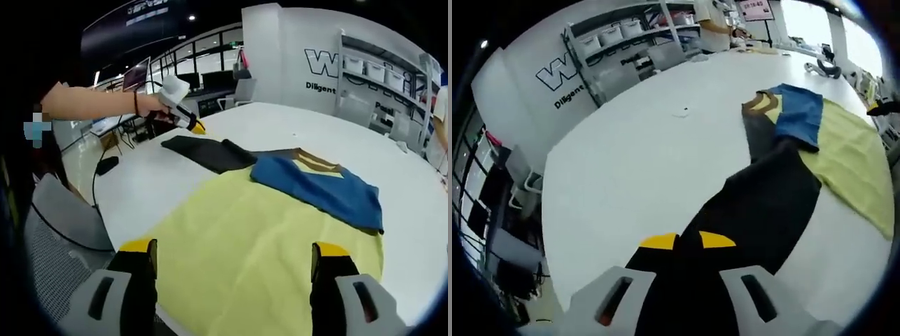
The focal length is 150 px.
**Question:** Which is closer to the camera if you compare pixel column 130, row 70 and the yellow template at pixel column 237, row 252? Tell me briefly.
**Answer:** Looks like the yellow template at pixel column 237, row 252.

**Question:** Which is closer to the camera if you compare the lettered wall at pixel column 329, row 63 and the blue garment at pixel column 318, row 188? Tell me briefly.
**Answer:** Looks like the blue garment.

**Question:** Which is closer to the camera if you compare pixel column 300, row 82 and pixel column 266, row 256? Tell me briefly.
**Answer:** Looks like pixel column 266, row 256.

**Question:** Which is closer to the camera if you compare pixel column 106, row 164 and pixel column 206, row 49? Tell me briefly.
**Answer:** Looks like pixel column 106, row 164.

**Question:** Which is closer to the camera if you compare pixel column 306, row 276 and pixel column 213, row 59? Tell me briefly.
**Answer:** Looks like pixel column 306, row 276.

